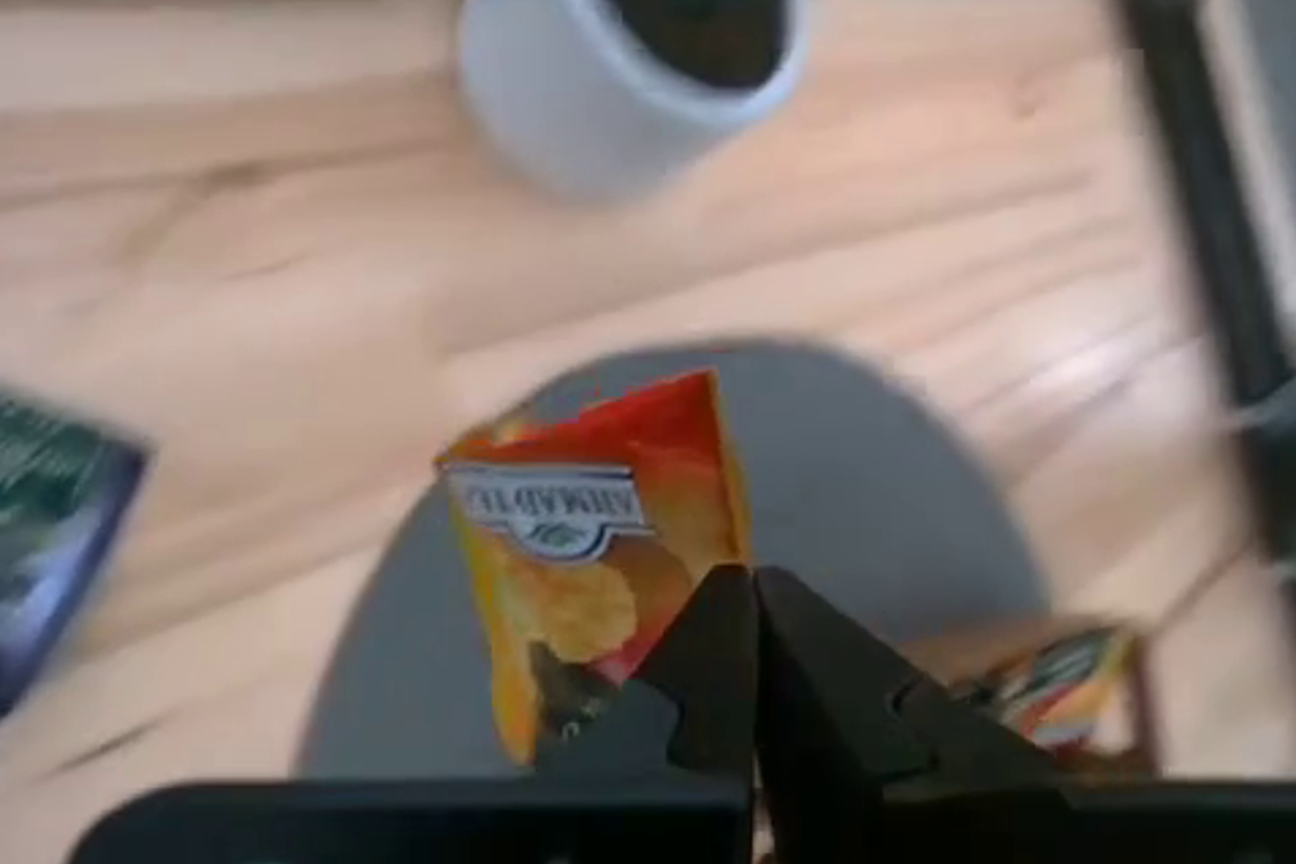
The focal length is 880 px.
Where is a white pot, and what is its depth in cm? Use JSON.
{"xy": [590, 112], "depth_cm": 26.4}
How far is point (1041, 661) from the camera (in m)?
0.345
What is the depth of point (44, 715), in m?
0.212
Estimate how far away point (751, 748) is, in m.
0.065
